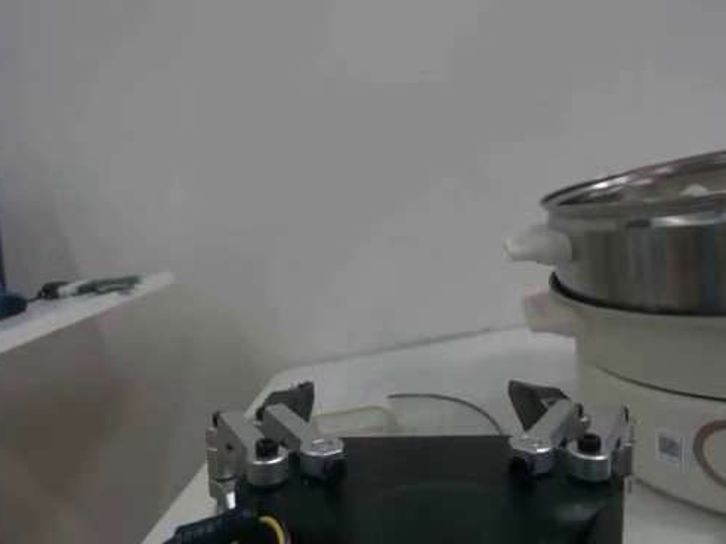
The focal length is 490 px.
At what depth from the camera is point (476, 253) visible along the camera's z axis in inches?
29.65

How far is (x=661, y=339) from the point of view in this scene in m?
0.305

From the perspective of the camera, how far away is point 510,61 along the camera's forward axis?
0.688 meters

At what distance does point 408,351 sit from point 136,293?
40.0 centimetres

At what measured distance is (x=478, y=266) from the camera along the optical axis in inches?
29.80

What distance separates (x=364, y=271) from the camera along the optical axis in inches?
30.94

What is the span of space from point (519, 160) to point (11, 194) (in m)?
0.838

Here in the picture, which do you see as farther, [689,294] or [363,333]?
[363,333]

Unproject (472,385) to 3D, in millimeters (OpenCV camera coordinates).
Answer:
(139, 143, 606)

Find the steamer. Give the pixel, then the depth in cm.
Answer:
(716,297), 27.1 cm

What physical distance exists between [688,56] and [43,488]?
51.90 inches

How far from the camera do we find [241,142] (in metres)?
0.773

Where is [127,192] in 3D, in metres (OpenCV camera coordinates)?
(-0.386, -0.130, 0.817)

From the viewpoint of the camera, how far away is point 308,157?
0.762 meters

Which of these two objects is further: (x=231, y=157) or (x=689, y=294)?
(x=231, y=157)

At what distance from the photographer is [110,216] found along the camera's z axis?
82.9 centimetres

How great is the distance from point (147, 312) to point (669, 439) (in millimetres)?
792

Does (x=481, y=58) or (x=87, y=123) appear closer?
(x=481, y=58)
